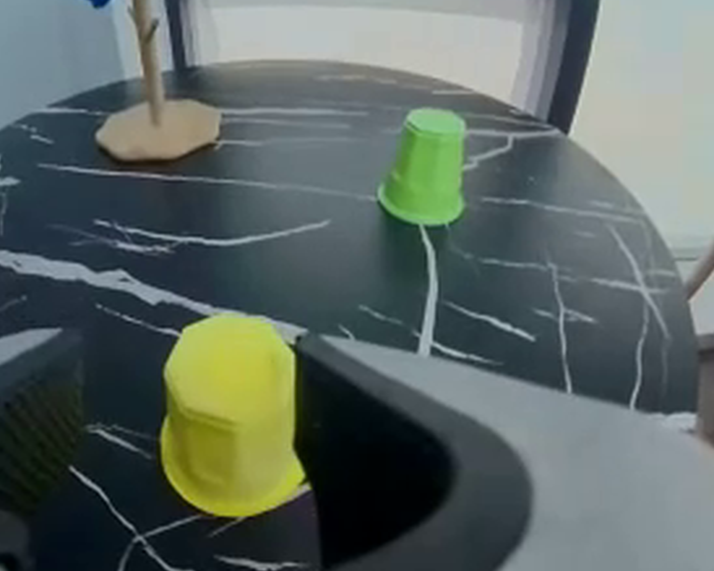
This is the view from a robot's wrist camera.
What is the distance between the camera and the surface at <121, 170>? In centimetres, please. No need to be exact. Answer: 35 centimetres
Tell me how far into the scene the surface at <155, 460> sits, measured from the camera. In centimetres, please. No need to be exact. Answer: 19 centimetres
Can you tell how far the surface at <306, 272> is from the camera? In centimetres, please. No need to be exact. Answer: 30 centimetres
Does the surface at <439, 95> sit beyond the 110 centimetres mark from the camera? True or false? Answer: False
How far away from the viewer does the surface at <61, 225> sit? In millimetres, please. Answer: 276 millimetres
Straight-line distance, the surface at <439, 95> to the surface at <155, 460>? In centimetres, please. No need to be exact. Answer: 57 centimetres
